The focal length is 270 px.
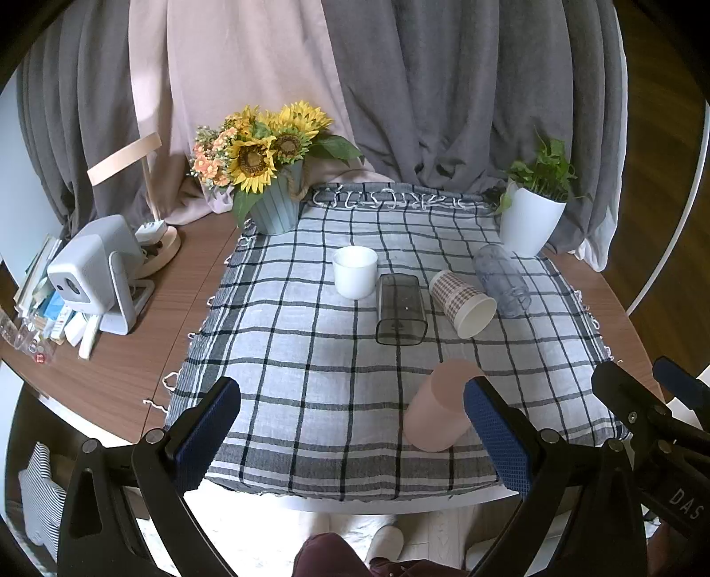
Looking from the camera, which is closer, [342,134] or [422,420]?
[422,420]

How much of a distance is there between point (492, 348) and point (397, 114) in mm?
482

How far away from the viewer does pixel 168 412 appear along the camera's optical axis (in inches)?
11.36

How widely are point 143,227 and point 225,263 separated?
0.30 meters

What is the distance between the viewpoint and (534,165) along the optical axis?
403 mm

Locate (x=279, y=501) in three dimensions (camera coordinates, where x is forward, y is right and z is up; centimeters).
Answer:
(24.5, -8.3, -23.0)

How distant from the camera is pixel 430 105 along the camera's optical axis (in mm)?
451

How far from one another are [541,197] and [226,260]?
63.0 cm

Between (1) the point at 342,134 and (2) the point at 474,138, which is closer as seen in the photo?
(2) the point at 474,138

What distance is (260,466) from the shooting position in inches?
10.01

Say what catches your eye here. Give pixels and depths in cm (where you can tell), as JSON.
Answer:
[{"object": "white projector", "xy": [96, 270]}, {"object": "checked cloth", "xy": [311, 355], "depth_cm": 35.9}, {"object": "sunflower vase", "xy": [275, 177]}, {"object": "checked paper cup", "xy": [462, 303], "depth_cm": 34.6}, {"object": "smoky square cup", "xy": [400, 310], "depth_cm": 34.4}, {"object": "clear glass", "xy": [502, 281]}]

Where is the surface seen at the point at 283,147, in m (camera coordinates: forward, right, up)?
(0.376, -0.108, 0.246)

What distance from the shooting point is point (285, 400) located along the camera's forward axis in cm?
31.4

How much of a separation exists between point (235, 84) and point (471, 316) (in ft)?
2.07

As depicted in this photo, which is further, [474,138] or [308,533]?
[308,533]

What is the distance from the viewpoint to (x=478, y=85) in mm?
365

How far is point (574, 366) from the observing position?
323 mm

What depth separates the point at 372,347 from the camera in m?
0.37
